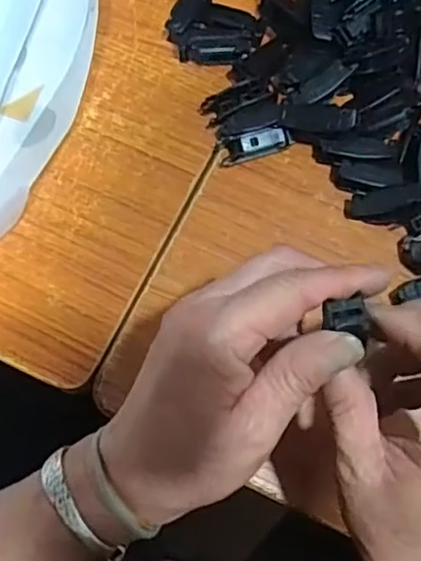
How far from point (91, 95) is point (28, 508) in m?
0.275

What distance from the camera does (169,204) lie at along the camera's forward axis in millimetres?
404

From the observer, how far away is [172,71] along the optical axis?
1.413ft

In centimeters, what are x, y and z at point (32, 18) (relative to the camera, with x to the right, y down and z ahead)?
(-12.0, -17.8, 42.9)

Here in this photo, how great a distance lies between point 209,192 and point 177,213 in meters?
0.025

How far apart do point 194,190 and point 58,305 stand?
4.44 inches

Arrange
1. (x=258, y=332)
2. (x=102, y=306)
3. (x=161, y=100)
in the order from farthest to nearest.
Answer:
(x=161, y=100), (x=102, y=306), (x=258, y=332)

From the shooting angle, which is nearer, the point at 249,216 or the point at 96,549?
the point at 96,549

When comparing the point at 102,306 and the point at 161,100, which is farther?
the point at 161,100

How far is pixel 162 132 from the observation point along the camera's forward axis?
1.372 feet

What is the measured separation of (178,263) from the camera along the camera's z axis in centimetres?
39.2

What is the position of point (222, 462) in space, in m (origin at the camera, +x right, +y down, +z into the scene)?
(0.005, 0.072, 0.246)

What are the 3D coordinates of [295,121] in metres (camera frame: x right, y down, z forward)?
(0.054, -0.101, 0.395)

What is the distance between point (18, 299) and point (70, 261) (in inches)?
1.55

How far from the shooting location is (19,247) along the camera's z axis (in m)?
0.397

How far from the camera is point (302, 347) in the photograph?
0.831 feet

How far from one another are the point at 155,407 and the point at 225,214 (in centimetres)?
18.2

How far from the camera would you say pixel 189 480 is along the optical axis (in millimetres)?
248

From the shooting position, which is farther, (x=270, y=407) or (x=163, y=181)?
(x=163, y=181)

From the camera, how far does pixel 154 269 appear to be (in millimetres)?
391

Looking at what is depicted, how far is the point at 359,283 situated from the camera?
0.848 feet

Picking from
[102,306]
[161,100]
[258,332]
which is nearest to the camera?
[258,332]

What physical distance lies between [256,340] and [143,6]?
11.89 inches
